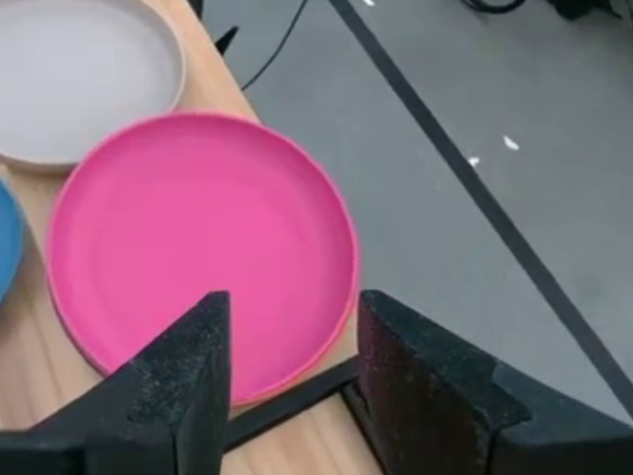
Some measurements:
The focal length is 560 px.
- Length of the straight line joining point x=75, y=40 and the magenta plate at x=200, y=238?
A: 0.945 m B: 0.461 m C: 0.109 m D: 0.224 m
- D
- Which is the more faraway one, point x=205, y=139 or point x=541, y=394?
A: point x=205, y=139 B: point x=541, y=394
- A
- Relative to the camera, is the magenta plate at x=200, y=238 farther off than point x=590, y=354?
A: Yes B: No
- B
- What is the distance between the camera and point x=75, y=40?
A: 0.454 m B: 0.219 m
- A
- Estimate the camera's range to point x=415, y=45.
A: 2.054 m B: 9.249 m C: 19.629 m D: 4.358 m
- A
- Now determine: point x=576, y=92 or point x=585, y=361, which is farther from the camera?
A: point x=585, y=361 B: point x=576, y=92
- B
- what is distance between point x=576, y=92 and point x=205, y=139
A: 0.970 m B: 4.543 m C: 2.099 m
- C
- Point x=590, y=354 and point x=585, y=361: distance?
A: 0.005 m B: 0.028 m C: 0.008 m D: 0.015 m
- B
